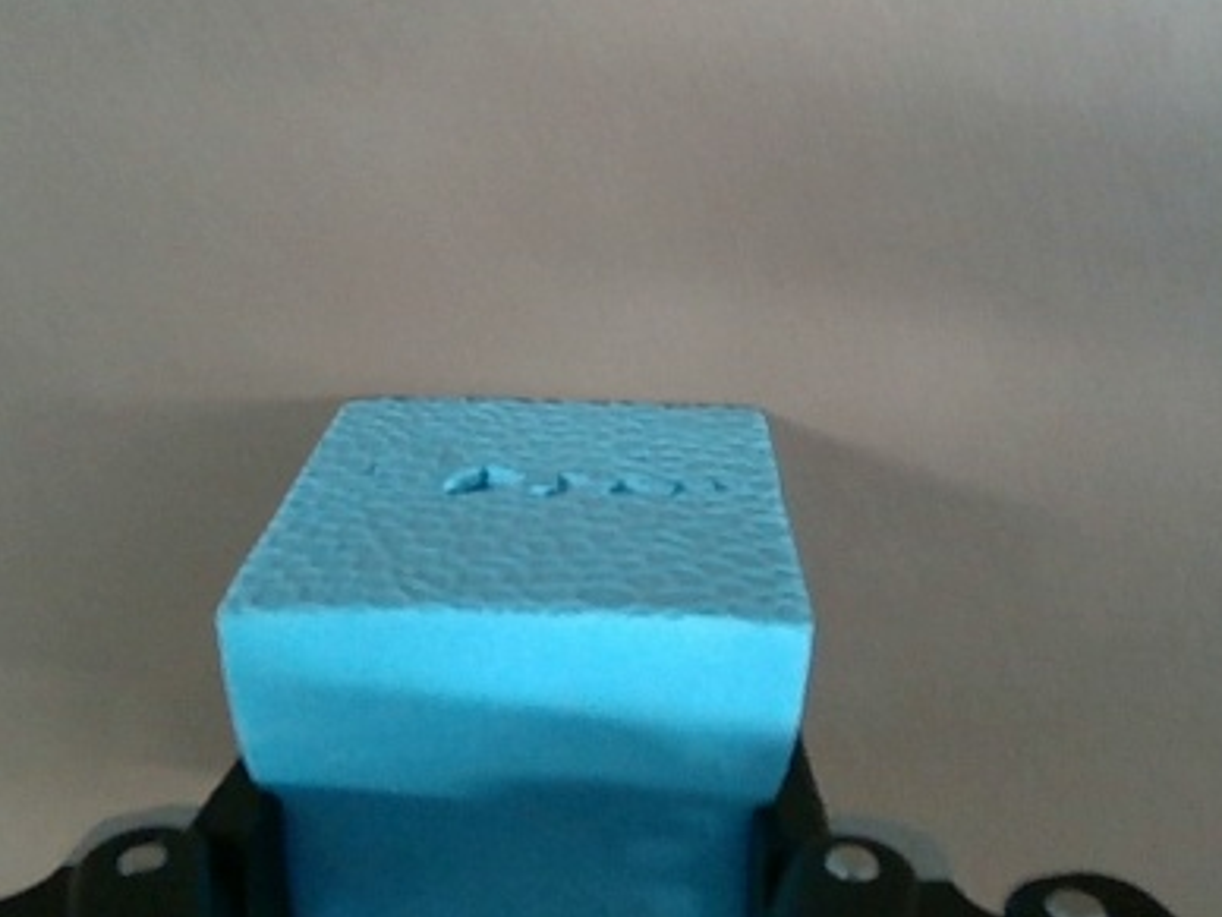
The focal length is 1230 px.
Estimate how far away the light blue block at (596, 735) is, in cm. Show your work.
True size: about 5.7 cm
Opposite edges: (237, 735), (795, 735)
Size in pixels = 795 - 237 = 558 px
Distance = focal length * true size / size in pixels = 1230 * 5.7 / 558 = 12.6 cm
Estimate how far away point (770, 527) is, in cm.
13.7
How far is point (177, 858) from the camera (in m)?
0.113
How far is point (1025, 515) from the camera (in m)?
0.176
